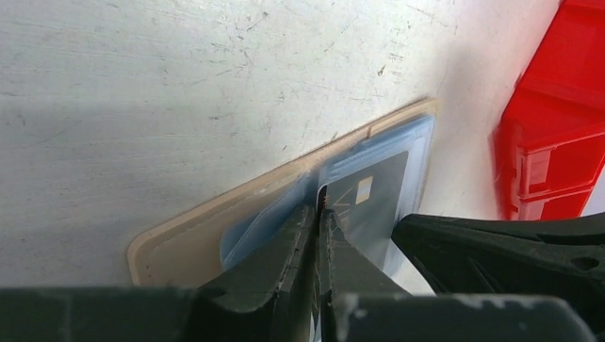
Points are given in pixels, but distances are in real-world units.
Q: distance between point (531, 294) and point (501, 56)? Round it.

around 7 inches

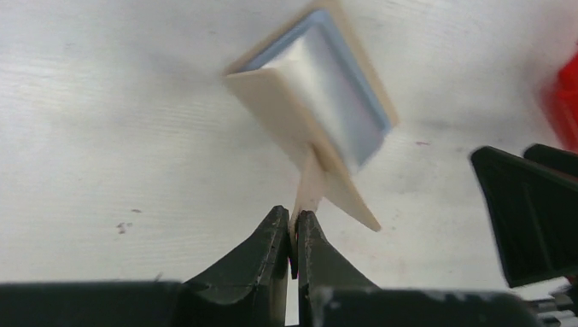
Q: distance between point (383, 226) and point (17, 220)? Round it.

around 10 inches

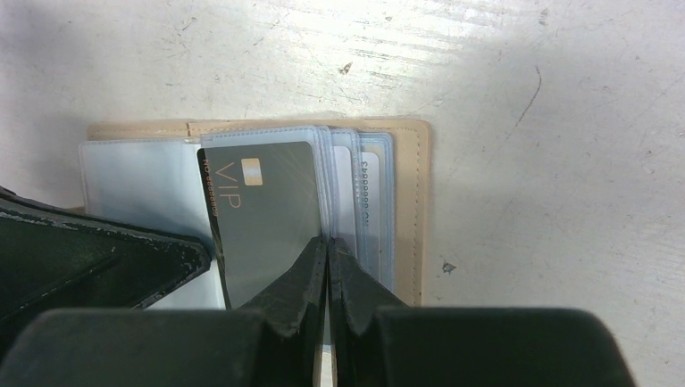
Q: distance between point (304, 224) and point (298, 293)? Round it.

around 3 inches

